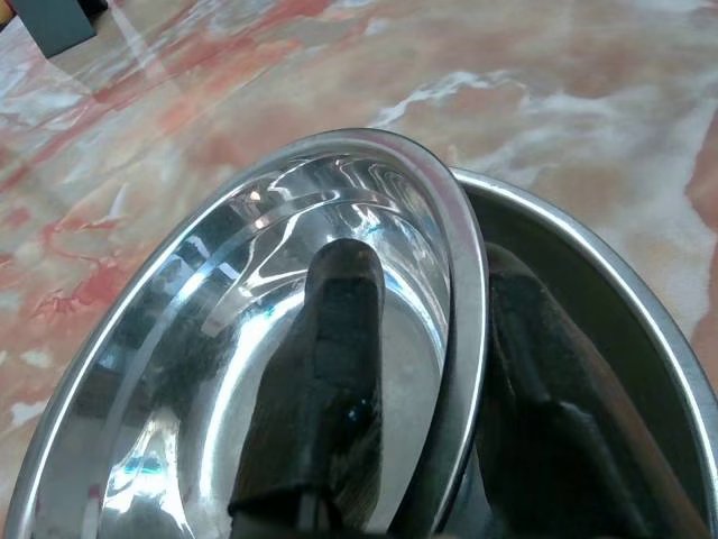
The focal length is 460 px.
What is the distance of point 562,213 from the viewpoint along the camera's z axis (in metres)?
0.14

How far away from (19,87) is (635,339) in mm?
582

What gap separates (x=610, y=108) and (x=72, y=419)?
23.5 cm

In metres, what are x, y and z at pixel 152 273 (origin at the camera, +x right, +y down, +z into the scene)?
(-0.074, 0.003, 0.162)

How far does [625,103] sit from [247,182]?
16.3 cm

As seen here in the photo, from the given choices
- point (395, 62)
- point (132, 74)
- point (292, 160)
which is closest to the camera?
point (292, 160)

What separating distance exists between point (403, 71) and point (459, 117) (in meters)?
0.06

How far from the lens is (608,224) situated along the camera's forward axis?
0.16m

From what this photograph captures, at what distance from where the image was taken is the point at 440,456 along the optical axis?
61 millimetres

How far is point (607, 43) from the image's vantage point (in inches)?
8.59

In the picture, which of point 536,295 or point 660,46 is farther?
point 660,46

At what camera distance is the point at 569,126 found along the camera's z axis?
0.644ft

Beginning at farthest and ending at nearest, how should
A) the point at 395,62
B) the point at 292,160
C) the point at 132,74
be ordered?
the point at 132,74 > the point at 395,62 > the point at 292,160

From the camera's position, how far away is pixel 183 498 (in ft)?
0.47

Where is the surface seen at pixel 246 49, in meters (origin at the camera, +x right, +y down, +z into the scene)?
(-0.084, -0.161, 0.340)

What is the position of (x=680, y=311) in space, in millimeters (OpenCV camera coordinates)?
(96, 14, 134)

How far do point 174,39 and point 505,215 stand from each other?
380 millimetres

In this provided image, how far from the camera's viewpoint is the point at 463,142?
0.692 ft

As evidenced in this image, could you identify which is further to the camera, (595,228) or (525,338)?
(595,228)

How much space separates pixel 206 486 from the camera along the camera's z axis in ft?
0.47

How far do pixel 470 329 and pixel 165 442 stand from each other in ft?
0.41

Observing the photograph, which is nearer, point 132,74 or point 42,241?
point 42,241

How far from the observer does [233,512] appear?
0.198 ft
